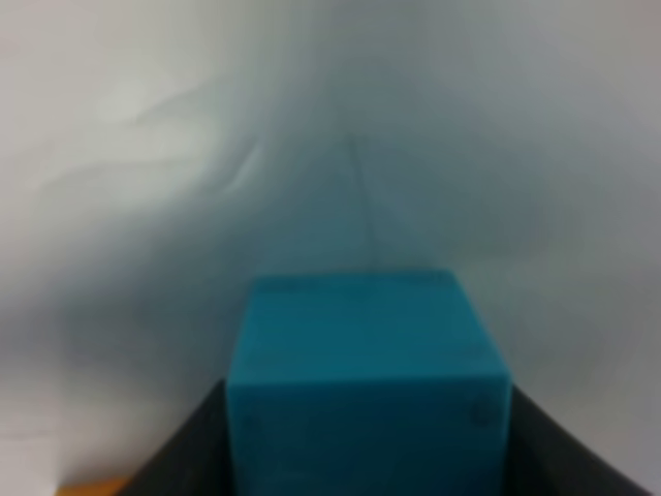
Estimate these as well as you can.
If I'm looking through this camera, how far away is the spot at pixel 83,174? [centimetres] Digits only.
13.2
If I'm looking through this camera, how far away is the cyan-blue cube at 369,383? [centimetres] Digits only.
9.6
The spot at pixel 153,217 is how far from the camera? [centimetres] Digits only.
13.5
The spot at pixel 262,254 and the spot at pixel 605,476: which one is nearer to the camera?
spot at pixel 605,476
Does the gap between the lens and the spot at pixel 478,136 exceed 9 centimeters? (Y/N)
Y
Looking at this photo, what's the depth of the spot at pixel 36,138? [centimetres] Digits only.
12.9
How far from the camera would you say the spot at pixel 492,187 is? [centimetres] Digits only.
13.8
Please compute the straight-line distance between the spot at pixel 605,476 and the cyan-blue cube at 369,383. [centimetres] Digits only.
4.0
